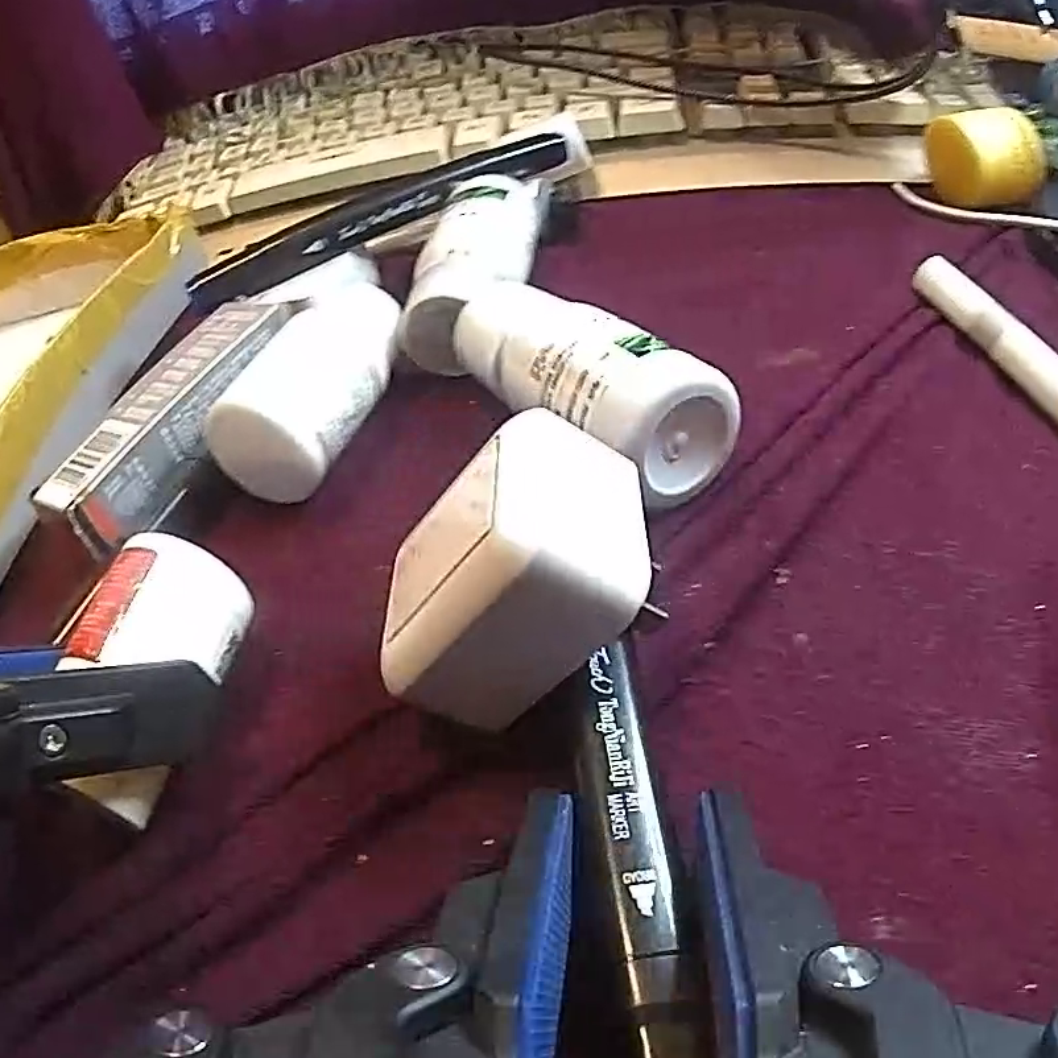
width of the white plug adapter at (520, 573)? A rough figure will do. 37 mm
Camera distance of the small white bottle at (586, 364)? A rough figure will do. 171 mm
If I'm looking through this camera, how far away is the yellow cap at (988, 156)? A rough figure will do. 244 mm
